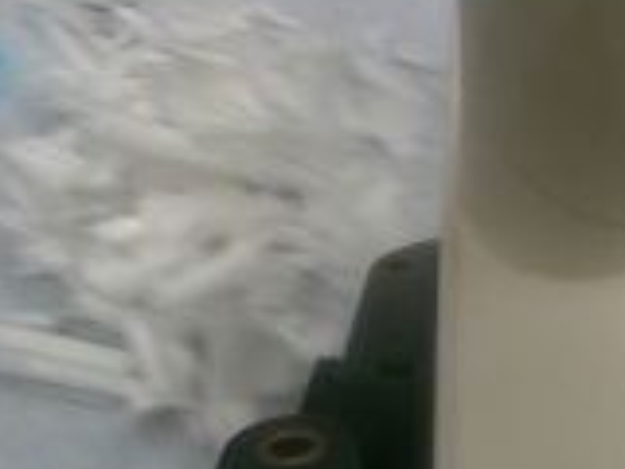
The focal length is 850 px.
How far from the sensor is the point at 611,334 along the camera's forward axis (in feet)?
0.268

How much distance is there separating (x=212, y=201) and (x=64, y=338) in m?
0.044

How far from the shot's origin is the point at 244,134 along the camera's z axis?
8.45 inches

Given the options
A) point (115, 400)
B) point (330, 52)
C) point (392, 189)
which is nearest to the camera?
point (115, 400)

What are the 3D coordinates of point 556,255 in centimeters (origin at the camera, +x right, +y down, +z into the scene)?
(2.6, 0.2, 8.8)

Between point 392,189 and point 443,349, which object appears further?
point 392,189

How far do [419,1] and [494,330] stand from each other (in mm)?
182

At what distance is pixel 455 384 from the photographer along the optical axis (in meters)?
0.081

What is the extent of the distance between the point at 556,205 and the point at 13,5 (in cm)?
19.9

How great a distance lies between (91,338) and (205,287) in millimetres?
24

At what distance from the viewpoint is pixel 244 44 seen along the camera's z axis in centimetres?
23.6

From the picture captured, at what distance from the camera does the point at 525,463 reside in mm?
74

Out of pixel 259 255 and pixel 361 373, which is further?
pixel 259 255

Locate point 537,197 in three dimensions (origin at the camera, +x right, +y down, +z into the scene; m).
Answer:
(0.024, -0.004, 0.089)

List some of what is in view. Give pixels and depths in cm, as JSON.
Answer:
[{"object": "brush", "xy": [599, 467], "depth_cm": 7.2}]

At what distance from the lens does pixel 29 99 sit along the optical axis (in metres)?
0.226

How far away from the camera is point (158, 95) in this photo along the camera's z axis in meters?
0.224

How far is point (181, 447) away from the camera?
0.541ft
